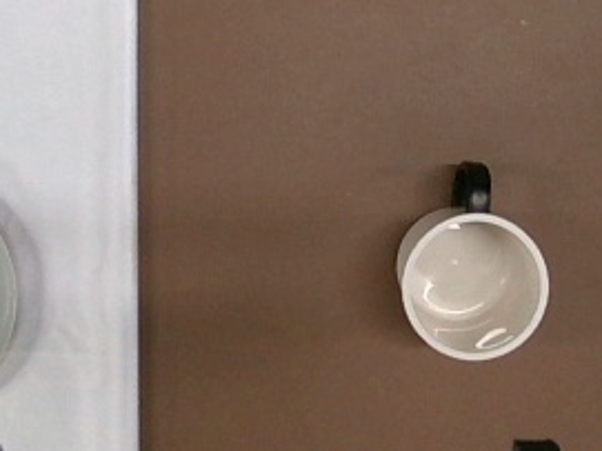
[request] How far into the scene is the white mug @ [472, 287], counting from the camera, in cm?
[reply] 64.0 cm
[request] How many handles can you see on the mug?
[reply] Just one.
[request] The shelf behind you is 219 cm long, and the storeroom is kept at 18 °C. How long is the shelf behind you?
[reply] The shelf behind me is 219 cm long.
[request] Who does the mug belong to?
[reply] I can't tell from the photo.
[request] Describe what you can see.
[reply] I'm looking down at a shiny white mug on the right side of a plain brown surface. Along the left is a white, cloth-like strip, with part of a pale round object at the edge of the view. A small bit of something black shows at the bottom right.
